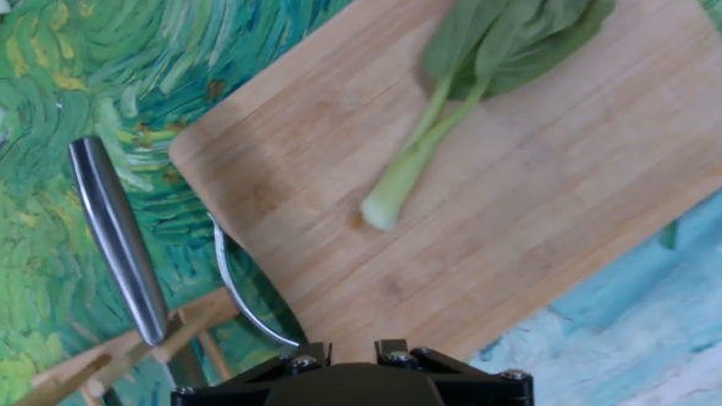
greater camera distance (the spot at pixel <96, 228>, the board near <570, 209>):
The board near <570, 209>.
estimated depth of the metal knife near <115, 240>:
11.5 in.
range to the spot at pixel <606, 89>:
13.9 in.
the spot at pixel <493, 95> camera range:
13.7 in.
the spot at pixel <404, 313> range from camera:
14.5 in.
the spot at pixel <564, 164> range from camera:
14.0 in.
